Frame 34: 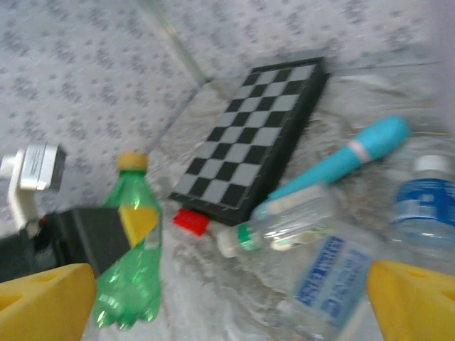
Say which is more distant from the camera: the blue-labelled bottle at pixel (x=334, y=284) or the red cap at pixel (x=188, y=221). red cap
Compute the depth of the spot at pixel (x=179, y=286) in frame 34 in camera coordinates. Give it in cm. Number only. 43.1
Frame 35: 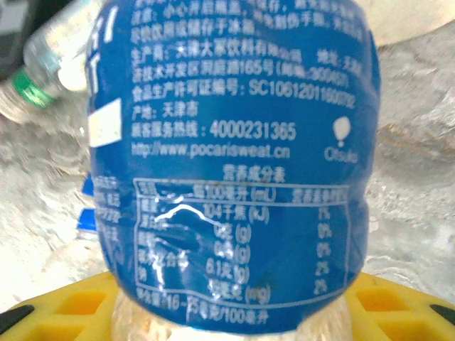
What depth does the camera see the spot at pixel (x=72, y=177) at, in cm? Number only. 28.6
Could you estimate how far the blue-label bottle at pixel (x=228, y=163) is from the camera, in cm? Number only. 5.2
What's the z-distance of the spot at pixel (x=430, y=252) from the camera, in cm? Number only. 18.2
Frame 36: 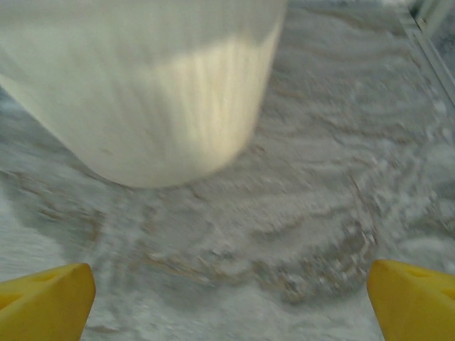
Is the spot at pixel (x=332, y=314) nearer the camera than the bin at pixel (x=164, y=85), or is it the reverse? bin at pixel (x=164, y=85)
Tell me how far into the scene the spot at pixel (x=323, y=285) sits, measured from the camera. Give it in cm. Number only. 23.1
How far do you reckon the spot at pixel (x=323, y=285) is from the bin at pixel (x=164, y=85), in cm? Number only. 19.9
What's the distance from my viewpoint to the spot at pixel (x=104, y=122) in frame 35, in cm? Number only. 6.1
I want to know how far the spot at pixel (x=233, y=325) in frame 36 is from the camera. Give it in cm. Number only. 21.6
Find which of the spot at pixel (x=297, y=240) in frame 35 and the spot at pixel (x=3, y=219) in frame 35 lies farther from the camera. spot at pixel (x=3, y=219) in frame 35
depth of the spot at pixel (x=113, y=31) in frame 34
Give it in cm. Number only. 67.1
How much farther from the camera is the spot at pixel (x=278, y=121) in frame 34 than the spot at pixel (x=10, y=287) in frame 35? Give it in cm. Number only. 20.7
